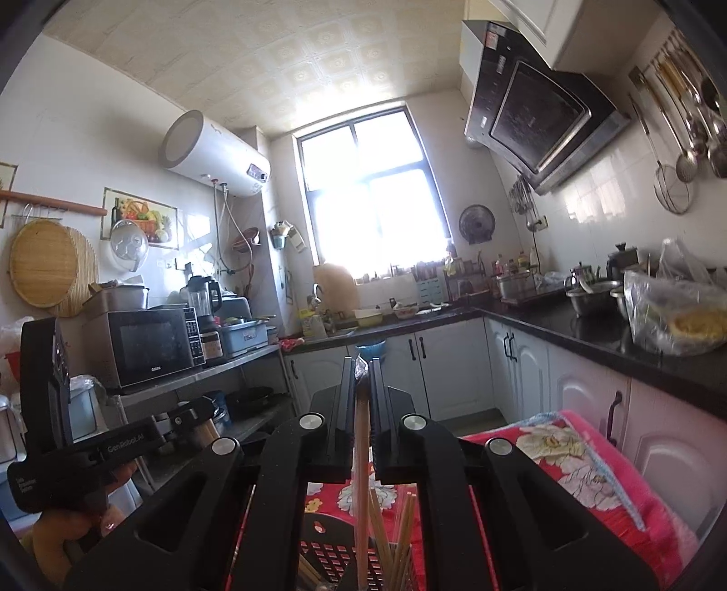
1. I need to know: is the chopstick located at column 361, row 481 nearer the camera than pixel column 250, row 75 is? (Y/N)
Y
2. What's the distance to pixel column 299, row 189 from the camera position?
About 232 centimetres from the camera.
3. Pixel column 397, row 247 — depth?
Its depth is about 221 centimetres.
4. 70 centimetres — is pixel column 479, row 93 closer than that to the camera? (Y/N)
N
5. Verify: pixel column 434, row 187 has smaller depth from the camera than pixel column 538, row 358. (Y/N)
N
